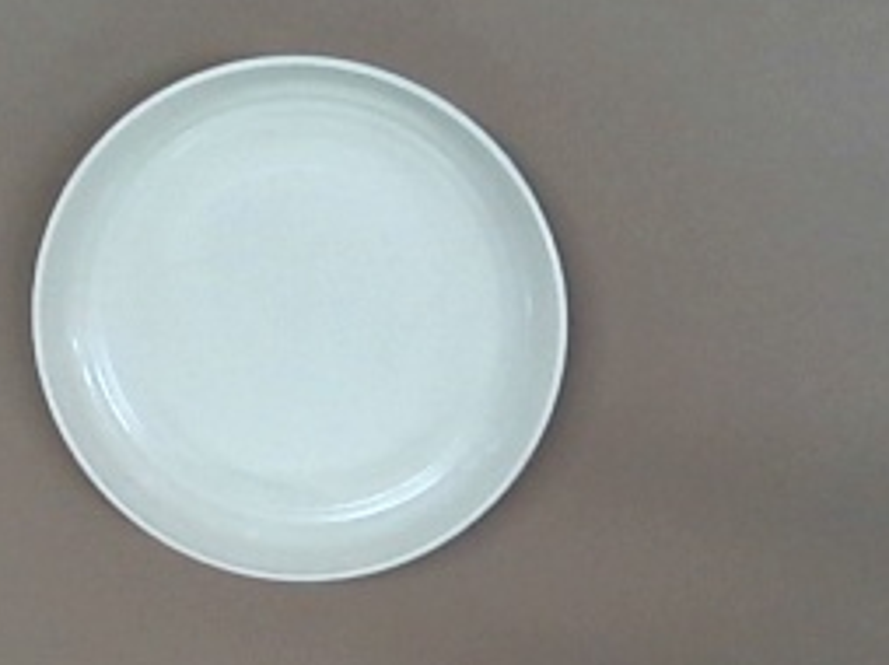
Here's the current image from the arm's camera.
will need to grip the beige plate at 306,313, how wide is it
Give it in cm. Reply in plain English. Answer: In reality, the beige plate at 306,313 is 19.9 cm wide.
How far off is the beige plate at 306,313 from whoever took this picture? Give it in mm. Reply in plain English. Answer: From where the picture was taken, the beige plate at 306,313 is about 520 mm away.
